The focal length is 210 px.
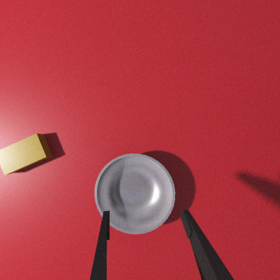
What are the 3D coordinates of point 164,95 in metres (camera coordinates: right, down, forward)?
(0.031, -0.061, 0.288)

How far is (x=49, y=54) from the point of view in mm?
281

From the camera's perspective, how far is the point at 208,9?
0.29 meters

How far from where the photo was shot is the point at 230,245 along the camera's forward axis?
0.29 metres

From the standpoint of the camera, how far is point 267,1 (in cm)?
29.6

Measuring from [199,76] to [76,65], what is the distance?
172 mm

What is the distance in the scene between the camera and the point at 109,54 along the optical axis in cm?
28.5

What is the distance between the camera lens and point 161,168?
260 mm

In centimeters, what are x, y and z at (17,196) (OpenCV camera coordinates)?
(-17.6, 8.1, 27.6)

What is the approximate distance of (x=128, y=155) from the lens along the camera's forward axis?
0.25 m

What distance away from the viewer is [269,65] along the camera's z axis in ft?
0.97

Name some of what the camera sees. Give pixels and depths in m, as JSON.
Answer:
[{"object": "block", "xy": [23, 153], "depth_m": 0.257}, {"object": "bowl", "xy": [135, 193], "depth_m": 0.280}]
